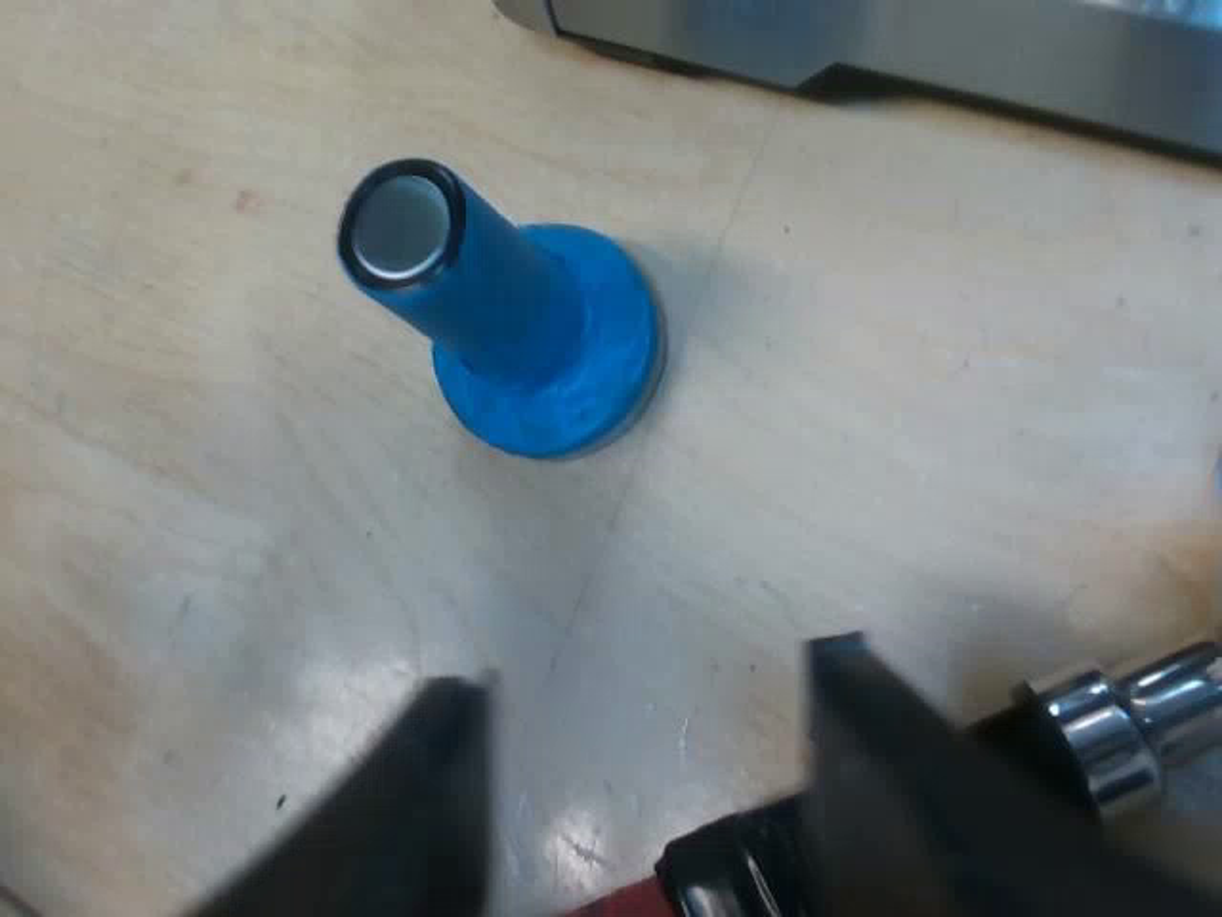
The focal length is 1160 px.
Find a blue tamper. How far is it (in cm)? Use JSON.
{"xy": [516, 316], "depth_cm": 20.9}
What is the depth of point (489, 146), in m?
0.270
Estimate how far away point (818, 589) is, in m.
0.226
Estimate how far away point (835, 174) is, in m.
0.240
